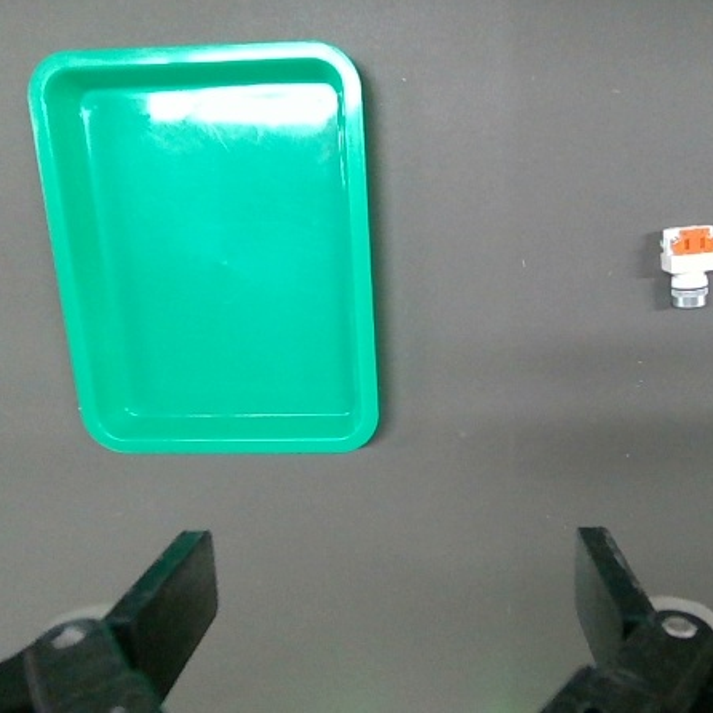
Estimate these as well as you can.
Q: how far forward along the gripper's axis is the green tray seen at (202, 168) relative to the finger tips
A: 366 mm or so.
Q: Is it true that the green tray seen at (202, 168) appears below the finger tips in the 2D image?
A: No.
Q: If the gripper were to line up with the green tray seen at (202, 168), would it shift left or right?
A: The answer is left.
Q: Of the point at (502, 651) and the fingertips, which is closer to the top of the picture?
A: The fingertips are closer to the top edge than the point at (502, 651).
